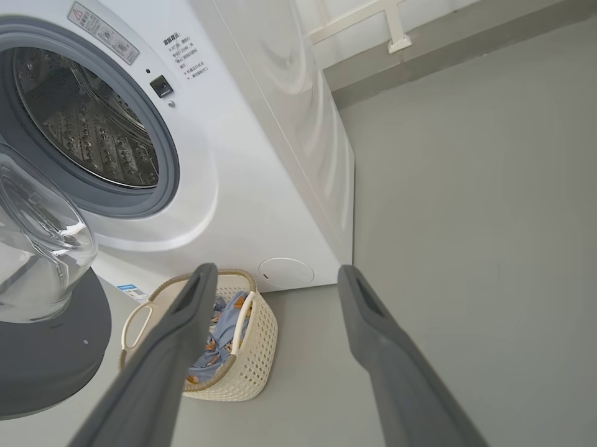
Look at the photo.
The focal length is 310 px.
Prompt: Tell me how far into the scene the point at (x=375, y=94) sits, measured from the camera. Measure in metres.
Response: It's 1.037 metres away.

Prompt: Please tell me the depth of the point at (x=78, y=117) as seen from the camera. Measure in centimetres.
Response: 60.1 centimetres, roughly.

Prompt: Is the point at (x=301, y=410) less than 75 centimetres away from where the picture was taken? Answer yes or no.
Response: yes

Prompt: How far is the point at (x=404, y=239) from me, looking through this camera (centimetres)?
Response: It's 61.2 centimetres away.

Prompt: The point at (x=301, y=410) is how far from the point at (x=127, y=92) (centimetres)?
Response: 51.7 centimetres

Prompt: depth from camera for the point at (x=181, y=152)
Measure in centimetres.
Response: About 42.2 centimetres from the camera.

